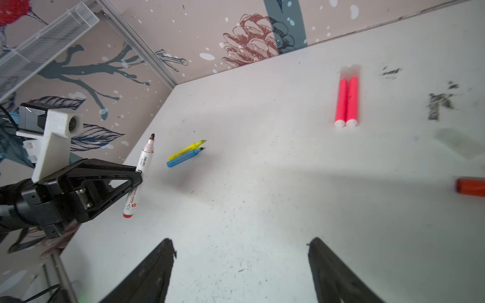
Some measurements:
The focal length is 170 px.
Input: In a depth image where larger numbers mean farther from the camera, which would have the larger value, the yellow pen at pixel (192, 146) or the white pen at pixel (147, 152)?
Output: the yellow pen
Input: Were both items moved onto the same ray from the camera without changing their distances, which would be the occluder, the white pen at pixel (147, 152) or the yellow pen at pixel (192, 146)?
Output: the white pen
